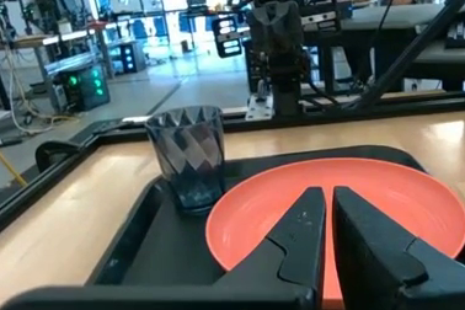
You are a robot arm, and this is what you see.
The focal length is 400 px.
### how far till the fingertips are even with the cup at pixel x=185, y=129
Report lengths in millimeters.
Ignoring sideways offset, the cup at pixel x=185, y=129 is ahead of the fingertips along the approach axis by 332 mm.

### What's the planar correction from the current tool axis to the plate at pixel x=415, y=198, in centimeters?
To center the plate at pixel x=415, y=198 on the tool axis, the gripper moves 12.2 cm to the right and 15.1 cm down.

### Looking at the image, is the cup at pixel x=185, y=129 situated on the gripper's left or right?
Relative to the gripper, the cup at pixel x=185, y=129 is on the left.

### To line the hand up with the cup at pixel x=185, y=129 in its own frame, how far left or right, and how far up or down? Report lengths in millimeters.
To line the gripper up with the cup at pixel x=185, y=129 in its own frame, it should move 134 mm to the left and 86 mm down.

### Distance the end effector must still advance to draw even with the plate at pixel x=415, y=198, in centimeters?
The approach-axis offset between the TCP and the plate at pixel x=415, y=198 is 29.0 cm.

